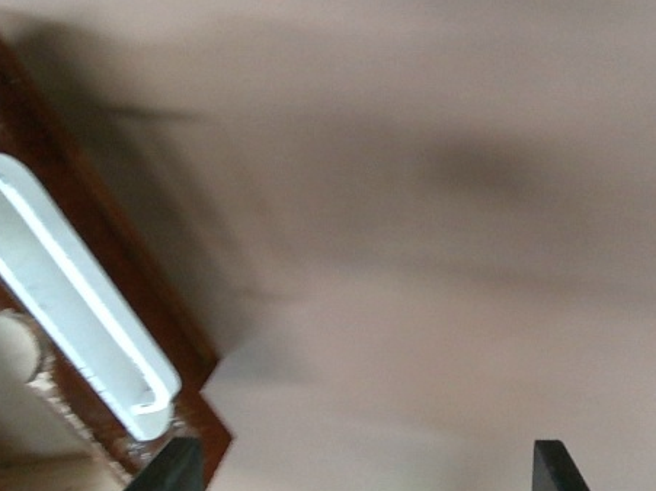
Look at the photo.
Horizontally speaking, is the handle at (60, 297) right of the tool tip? no
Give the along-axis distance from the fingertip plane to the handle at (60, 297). 15.1 centimetres
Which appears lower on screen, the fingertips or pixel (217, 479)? pixel (217, 479)
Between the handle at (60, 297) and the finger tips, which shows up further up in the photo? the handle at (60, 297)
